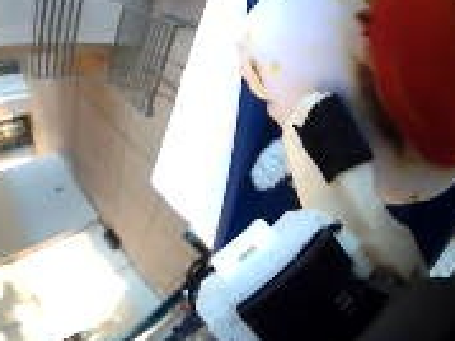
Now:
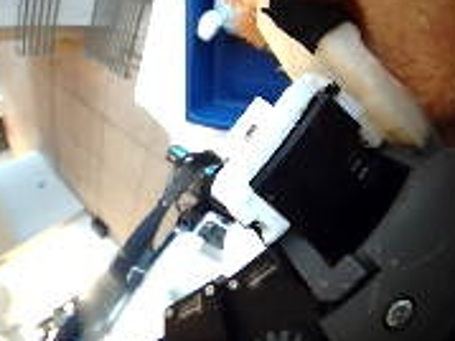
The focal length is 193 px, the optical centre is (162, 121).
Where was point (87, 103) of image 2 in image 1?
[110, 118]
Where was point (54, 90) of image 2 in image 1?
[78, 99]
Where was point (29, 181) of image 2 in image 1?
[47, 184]
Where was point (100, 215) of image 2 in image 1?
[114, 228]
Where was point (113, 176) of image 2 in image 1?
[130, 195]
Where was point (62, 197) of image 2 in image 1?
[78, 204]
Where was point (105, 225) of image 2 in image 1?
[118, 238]
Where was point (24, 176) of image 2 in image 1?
[43, 178]
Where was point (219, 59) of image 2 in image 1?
hidden
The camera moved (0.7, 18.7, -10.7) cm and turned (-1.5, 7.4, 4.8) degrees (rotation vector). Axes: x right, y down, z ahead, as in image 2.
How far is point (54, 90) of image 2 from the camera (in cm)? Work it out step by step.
Match in image 1: (78, 99)
Lens distortion: too large to triangulate
Depth ≈ 251.6 cm
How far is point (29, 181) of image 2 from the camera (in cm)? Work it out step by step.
Match in image 1: (47, 184)
Lens distortion: too large to triangulate
Depth ≈ 319.4 cm
